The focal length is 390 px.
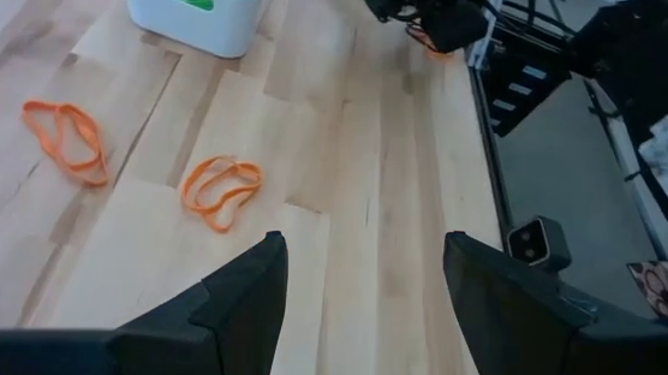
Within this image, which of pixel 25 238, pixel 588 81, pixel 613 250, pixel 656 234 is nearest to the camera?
pixel 25 238

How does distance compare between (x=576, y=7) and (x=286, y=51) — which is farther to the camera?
(x=576, y=7)

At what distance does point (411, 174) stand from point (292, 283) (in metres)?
0.181

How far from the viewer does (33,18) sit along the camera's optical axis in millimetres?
355

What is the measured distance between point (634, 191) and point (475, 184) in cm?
226.5

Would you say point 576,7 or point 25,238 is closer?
point 25,238

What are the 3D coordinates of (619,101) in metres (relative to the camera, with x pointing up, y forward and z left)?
(0.554, 2.482, -1.839)

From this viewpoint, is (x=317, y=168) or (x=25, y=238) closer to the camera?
(x=25, y=238)

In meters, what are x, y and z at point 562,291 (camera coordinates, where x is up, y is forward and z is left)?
(-0.019, 0.071, -0.042)

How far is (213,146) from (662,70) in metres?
2.769

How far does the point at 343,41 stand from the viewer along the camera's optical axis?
50.3 centimetres

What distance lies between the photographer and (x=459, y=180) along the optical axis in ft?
1.424

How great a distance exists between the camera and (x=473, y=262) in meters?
0.088

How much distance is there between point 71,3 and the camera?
1.250 feet

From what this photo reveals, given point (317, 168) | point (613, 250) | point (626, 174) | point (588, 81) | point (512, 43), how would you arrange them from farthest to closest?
point (588, 81) → point (626, 174) → point (613, 250) → point (512, 43) → point (317, 168)

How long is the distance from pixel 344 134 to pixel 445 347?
0.224 metres

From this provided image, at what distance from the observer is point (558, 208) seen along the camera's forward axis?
182.7 centimetres

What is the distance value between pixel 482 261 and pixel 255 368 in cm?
5.3

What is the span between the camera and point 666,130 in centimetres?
202.8

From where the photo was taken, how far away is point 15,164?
0.919 ft

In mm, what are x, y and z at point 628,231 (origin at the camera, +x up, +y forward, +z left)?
(-219, 1940, -1477)

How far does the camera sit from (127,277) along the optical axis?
0.267 metres

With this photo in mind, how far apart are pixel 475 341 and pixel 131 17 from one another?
43.5cm
